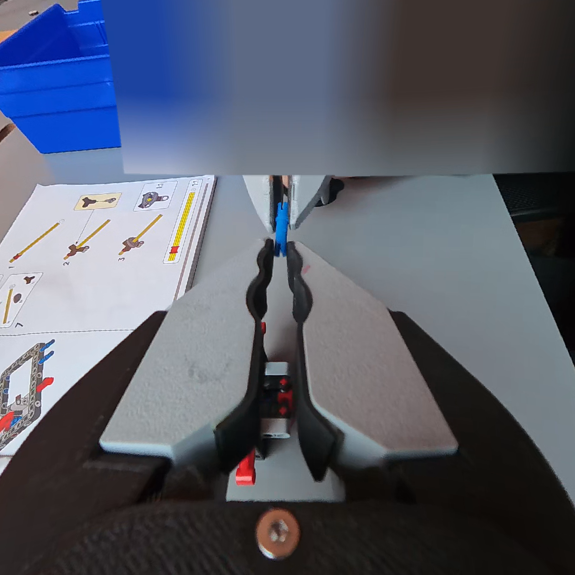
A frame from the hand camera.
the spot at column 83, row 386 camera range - 0.08 m
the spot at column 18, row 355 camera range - 0.26 m
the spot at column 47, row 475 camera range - 0.06 m
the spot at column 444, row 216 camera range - 0.30 m
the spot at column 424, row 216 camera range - 0.30 m
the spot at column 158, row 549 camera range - 0.05 m
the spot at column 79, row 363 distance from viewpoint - 0.25 m
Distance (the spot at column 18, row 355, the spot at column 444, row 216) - 0.34 m
